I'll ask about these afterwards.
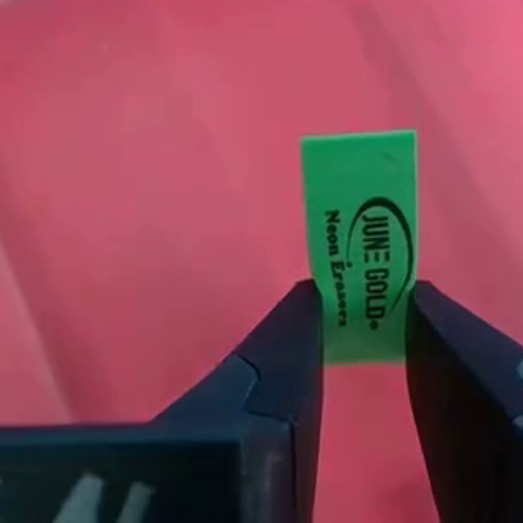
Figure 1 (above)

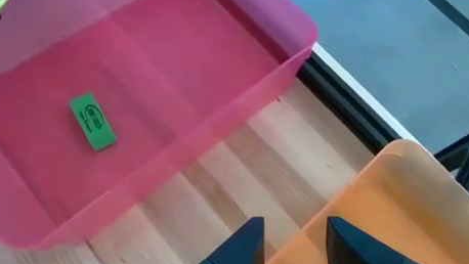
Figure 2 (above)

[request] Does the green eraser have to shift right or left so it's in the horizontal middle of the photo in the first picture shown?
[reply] left
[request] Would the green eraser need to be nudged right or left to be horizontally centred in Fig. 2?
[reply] right
